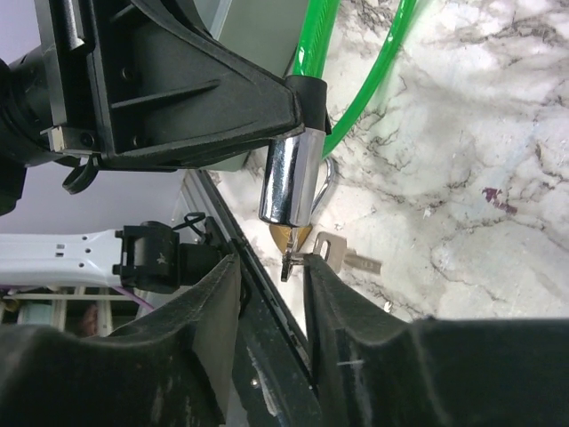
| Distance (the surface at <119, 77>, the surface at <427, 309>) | 23.5 cm |
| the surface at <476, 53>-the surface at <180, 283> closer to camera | the surface at <476, 53> |
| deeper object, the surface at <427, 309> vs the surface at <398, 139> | the surface at <398, 139> |
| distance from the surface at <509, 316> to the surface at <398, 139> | 15.5 cm |
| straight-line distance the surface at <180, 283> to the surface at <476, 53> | 42.1 cm |
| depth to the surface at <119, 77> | 14.8 cm |
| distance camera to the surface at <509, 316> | 20.4 cm |
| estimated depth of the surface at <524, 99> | 21.2 cm |
